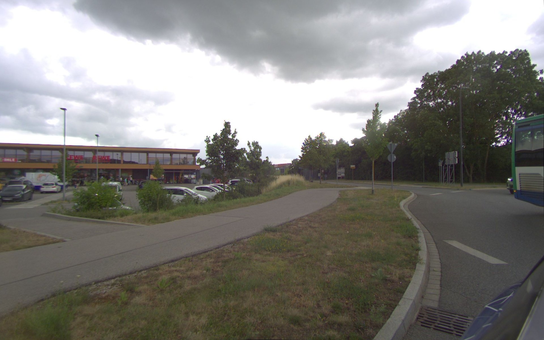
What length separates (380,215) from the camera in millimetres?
8271

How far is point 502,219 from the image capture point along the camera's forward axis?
795cm

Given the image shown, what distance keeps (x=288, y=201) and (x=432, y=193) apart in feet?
31.2

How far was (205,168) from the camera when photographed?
65.1 ft

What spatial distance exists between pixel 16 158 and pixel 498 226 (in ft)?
248

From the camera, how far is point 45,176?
42715 mm

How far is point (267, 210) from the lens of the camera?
9833mm

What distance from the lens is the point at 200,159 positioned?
19.6 m

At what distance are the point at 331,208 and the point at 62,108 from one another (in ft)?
89.5

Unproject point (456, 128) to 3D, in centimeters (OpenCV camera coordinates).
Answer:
(2639, -523, 3955)

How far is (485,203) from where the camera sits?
37.0ft

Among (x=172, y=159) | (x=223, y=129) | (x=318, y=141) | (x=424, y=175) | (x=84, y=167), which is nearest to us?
(x=223, y=129)

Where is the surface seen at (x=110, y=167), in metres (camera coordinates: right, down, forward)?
(-31.71, 0.09, 56.37)

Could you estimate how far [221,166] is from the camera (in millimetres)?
19827

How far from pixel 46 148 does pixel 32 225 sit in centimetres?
6443

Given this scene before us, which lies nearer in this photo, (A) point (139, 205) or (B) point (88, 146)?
(A) point (139, 205)

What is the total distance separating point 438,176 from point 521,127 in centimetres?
3654

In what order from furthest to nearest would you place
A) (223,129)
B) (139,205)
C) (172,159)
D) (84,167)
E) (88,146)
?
(172,159) > (88,146) > (84,167) > (223,129) > (139,205)

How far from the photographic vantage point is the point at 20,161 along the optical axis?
50389 millimetres

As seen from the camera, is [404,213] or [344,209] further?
[344,209]

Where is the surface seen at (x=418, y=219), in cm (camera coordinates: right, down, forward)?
(449, 150, 841)

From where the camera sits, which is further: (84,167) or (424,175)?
(84,167)

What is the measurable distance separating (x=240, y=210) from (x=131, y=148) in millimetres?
61471
